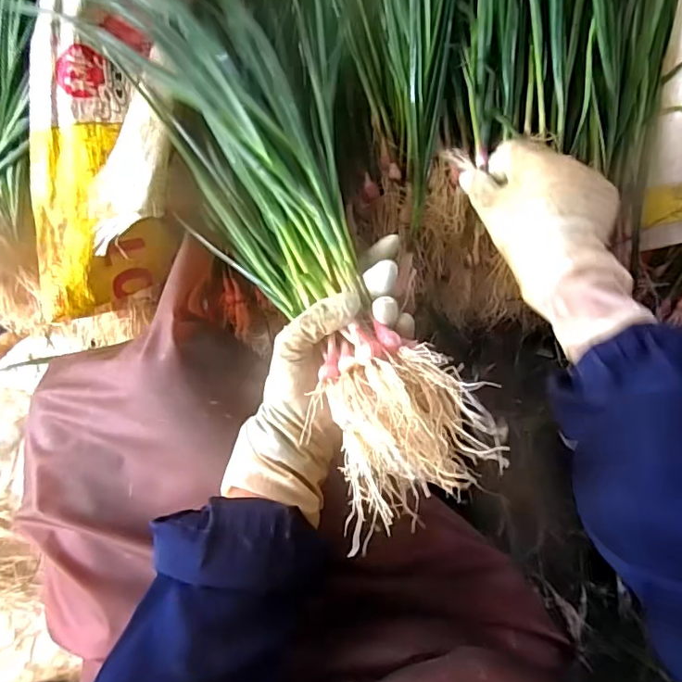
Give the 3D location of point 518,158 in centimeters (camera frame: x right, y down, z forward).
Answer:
(12.6, -13.0, 38.3)

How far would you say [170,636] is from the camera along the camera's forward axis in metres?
0.286

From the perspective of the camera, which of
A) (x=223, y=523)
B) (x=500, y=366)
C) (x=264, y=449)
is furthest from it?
(x=500, y=366)

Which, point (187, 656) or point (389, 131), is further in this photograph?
point (389, 131)

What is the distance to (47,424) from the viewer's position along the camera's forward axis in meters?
0.424

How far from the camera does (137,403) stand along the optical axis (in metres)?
0.388

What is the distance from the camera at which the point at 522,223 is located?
1.223 feet

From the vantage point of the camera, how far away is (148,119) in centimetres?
43.5

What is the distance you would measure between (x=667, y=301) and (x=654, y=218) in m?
0.091

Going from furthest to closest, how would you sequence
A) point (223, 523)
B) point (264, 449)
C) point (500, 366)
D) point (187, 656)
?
1. point (500, 366)
2. point (264, 449)
3. point (223, 523)
4. point (187, 656)

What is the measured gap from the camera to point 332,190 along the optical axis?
1.299ft

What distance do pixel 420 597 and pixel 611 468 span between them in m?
0.183

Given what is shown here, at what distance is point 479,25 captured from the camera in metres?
0.456

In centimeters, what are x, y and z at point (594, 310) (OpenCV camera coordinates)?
(16.2, -1.9, 34.3)

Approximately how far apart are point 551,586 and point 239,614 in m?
0.564

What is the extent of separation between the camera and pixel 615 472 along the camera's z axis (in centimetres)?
32.6

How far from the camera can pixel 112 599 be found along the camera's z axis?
1.331 ft

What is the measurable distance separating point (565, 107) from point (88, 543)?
1.791ft

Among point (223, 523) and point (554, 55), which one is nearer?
point (223, 523)

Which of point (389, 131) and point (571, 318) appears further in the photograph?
point (389, 131)

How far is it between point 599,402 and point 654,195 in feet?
1.068

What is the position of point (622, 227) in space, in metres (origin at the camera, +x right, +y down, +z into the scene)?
(0.285, -0.115, 0.546)

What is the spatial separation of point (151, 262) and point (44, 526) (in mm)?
265
